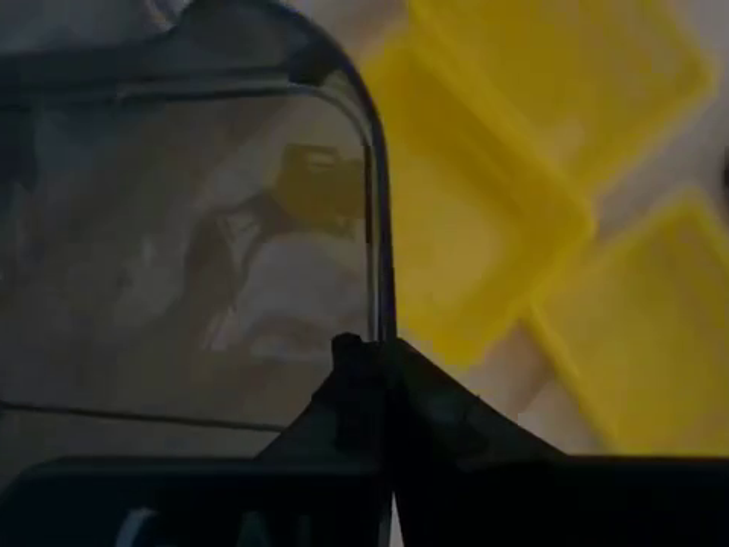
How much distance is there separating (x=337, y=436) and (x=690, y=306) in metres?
0.348

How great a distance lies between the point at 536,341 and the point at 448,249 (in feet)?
0.272

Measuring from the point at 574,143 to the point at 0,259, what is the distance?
366 mm

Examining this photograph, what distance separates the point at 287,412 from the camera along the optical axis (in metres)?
0.288

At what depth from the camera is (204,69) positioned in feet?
0.928

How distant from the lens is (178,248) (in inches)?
11.26

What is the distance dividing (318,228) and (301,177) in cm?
3.1

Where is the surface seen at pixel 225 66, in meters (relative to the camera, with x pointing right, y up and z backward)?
(-0.082, 0.121, -0.284)

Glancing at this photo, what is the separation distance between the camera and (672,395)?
33.5 cm

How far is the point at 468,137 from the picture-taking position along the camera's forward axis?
0.298 m

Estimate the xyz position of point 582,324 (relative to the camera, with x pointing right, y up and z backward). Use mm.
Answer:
(142, -33, -327)

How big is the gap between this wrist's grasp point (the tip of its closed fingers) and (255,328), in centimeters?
18.9

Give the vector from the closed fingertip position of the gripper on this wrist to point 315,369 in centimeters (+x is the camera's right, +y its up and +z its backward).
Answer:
(-3.3, -3.6, -17.7)

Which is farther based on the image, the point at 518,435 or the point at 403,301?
the point at 403,301

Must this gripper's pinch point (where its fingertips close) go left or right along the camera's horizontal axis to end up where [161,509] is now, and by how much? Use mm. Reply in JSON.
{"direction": "left", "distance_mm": 18}

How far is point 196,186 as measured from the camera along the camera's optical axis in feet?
0.933

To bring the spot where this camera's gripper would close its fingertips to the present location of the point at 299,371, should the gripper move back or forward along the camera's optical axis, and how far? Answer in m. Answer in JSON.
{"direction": "forward", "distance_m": 0.177}

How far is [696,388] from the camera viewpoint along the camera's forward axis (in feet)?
1.103

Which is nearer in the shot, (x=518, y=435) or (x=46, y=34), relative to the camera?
(x=518, y=435)

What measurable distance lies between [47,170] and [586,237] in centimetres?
31.6

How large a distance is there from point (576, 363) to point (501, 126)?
159mm

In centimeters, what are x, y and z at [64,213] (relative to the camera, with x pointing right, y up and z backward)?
(-18.0, 3.6, -28.4)

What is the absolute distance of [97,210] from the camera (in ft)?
0.935

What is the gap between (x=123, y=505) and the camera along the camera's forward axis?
0.108 feet
